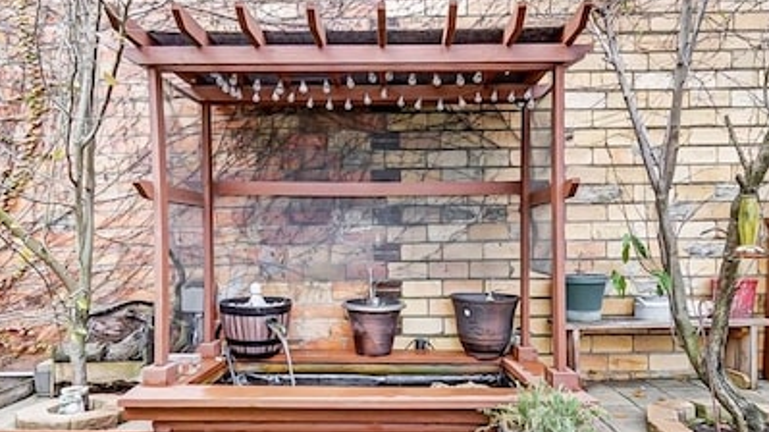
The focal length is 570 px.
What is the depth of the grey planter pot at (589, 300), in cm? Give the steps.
Endpoints: (586, 272), (586, 322)
Real size: about 34.3 cm
Size in the image = 322 - 272 = 50 px
Distance from the camera = focal length * real size / size in the image = 570 * 34.3 / 50 = 391.0 cm
